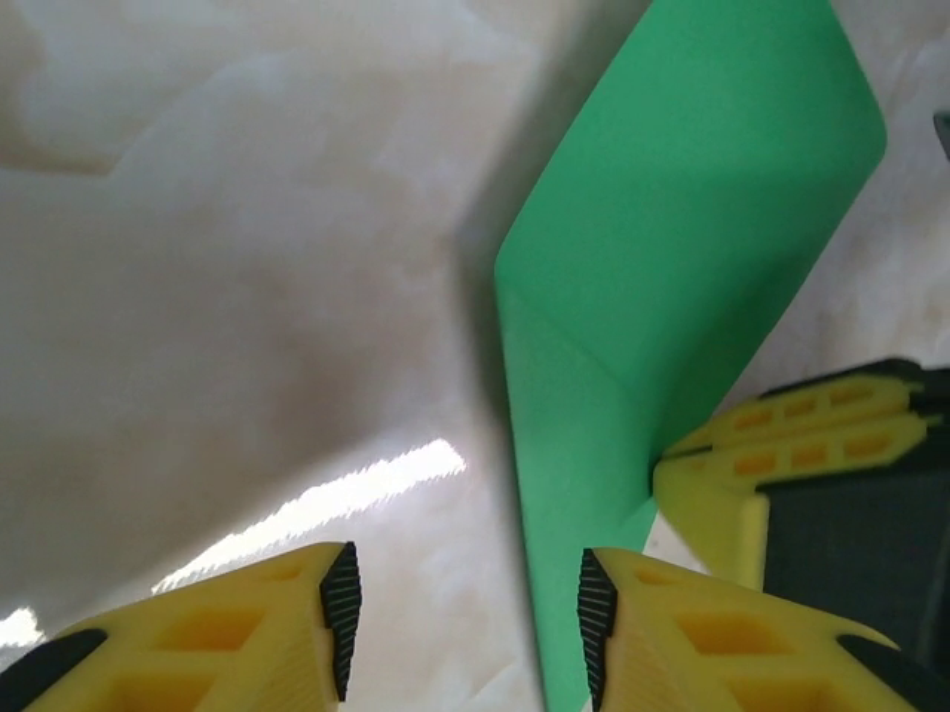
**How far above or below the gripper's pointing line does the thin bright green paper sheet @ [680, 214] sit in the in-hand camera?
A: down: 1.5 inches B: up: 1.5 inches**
B

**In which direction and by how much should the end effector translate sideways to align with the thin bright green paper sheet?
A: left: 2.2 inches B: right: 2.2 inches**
B

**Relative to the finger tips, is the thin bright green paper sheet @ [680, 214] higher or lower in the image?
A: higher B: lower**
A

